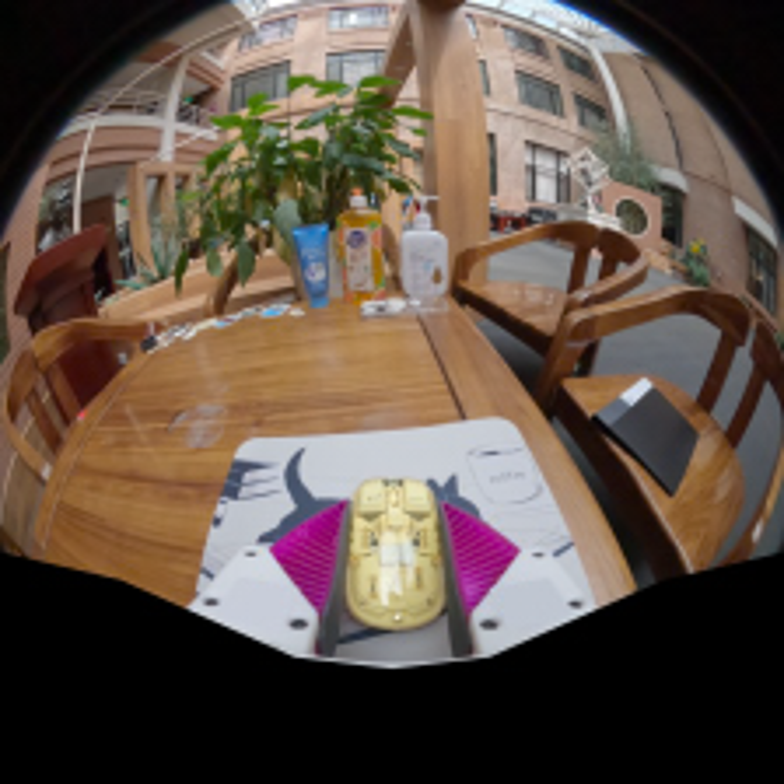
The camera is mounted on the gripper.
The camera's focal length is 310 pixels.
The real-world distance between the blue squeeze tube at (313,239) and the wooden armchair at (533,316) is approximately seventy-one centimetres.
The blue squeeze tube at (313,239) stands fifteen centimetres high.
